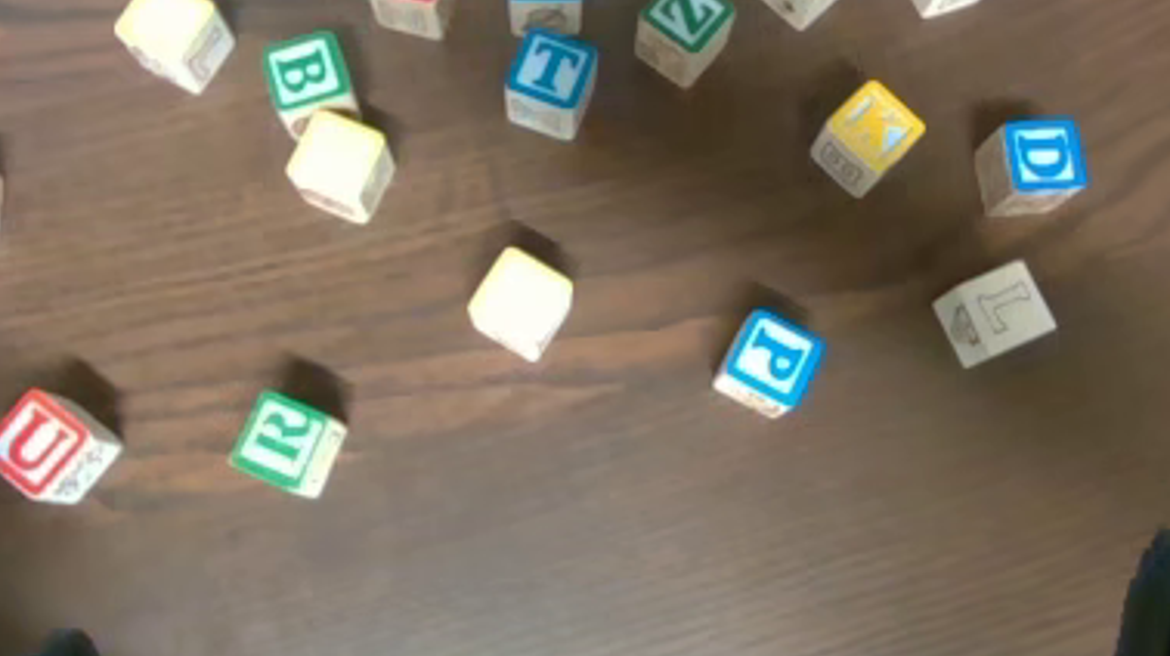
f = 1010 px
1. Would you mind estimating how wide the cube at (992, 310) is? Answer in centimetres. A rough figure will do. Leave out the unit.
4
